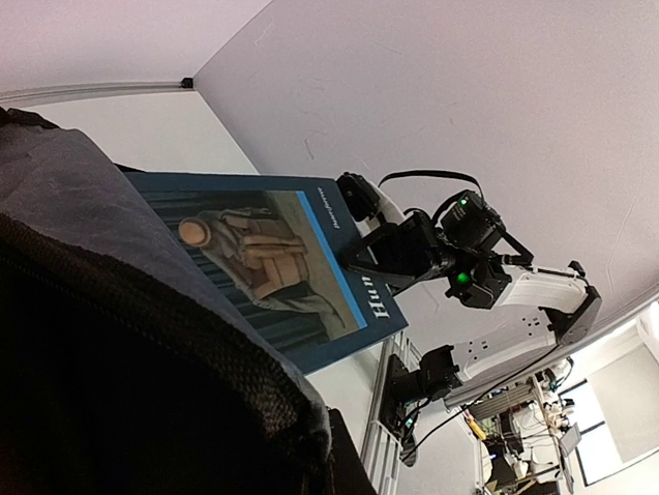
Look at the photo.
Need the camera-distance difference: the spot at pixel (x=173, y=25) minus the spot at pixel (x=38, y=84). Report lengths in meters.
Answer: 0.133
Along the viewing direction, how far away is the spot at pixel (x=569, y=85) in meters?
Answer: 0.528
Checking: how far is the spot at pixel (x=439, y=411) from the spot at pixel (x=420, y=157) in meters?
Answer: 0.636
So how far away from us is the spot at pixel (x=512, y=452) in this picture in meters?
Answer: 2.509
Quick one: depth of the spot at pixel (x=303, y=88) in meters?
Answer: 0.670
Is the spot at pixel (x=420, y=157) less than 1 metre away from where the picture was taken? Write 1 for yes and 0 for no.
Answer: 1
I'd like the distance from the camera to the spot at pixel (x=439, y=411). Report lengths in meters.
Answer: 0.828
